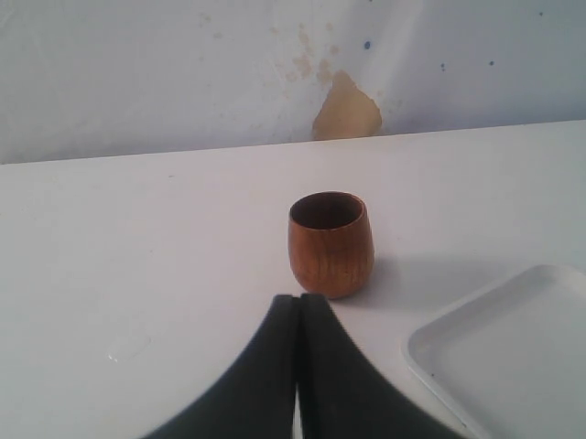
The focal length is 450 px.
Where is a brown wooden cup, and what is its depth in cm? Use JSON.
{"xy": [330, 243], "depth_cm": 35.9}
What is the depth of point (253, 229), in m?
0.52
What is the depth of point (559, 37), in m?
0.62
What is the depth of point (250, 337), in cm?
37.1
